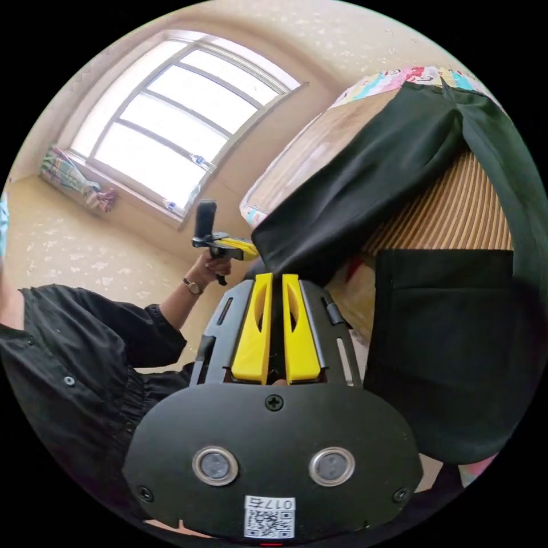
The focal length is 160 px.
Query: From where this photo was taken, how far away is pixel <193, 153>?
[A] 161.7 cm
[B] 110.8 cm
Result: B
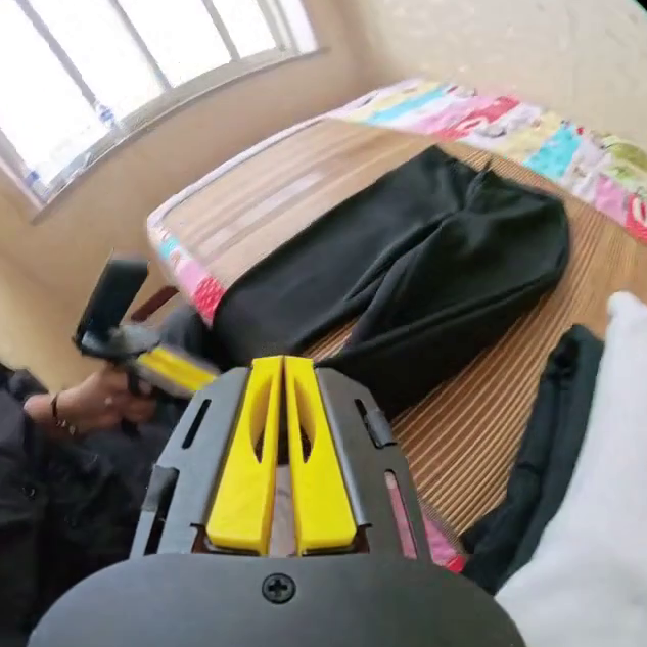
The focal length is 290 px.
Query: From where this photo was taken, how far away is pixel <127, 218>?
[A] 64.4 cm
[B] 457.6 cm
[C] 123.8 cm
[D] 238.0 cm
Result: C
